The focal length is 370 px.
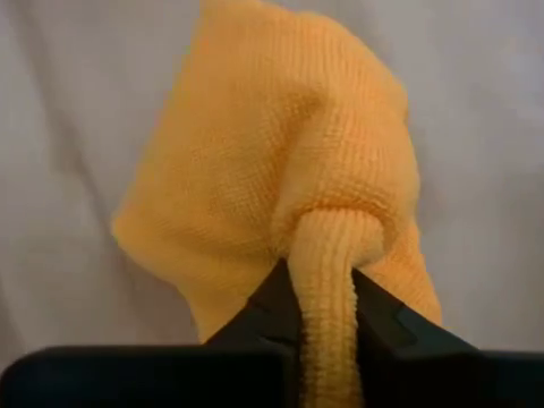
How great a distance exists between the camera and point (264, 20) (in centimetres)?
12.1

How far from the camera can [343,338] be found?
0.073 meters

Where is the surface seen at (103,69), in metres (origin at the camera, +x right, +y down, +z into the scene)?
(-0.081, -0.065, 0.179)

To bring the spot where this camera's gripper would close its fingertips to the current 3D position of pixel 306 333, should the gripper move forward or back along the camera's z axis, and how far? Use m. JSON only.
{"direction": "back", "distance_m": 0.036}

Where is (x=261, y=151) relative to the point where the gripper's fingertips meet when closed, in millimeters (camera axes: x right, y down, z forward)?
(-17, -35, 2)

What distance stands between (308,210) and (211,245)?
0.040m

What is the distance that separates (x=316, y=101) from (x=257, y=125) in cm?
1.9

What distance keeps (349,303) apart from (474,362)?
0.128ft

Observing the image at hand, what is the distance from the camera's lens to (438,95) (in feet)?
0.793

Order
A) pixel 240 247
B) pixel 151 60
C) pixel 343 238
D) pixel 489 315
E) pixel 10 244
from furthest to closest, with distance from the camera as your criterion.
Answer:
1. pixel 489 315
2. pixel 151 60
3. pixel 10 244
4. pixel 240 247
5. pixel 343 238

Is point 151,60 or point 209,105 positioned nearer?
point 209,105

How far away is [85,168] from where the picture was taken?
0.558ft

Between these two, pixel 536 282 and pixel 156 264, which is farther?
pixel 536 282

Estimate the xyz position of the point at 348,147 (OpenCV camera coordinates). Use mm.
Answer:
(20, -15, 96)

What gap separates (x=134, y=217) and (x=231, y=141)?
49mm

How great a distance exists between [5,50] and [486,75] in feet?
0.949

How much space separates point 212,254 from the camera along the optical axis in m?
0.120

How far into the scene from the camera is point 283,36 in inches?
4.57

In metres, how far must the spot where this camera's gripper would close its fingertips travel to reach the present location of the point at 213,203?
0.038

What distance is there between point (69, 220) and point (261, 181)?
0.103 metres

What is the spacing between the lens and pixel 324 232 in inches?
3.39

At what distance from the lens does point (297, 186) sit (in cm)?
9.6

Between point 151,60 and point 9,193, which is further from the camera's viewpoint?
point 151,60

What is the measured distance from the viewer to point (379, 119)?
0.351ft

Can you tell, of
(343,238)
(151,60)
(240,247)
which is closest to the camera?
(343,238)

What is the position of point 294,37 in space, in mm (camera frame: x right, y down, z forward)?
(7, -52, 115)

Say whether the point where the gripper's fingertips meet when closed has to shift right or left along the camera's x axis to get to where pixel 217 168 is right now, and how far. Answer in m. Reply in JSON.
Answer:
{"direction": "left", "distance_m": 0.031}
